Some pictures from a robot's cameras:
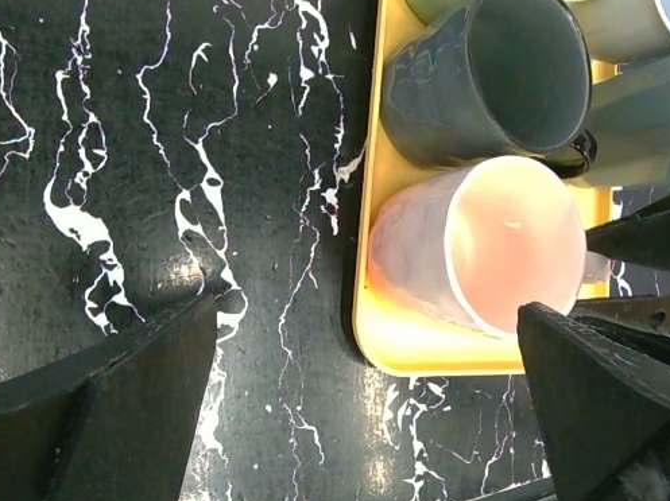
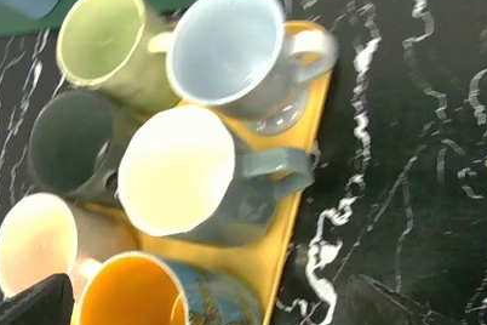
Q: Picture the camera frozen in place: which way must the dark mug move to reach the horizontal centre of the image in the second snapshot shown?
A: Right.
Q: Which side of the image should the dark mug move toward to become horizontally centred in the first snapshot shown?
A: Left.
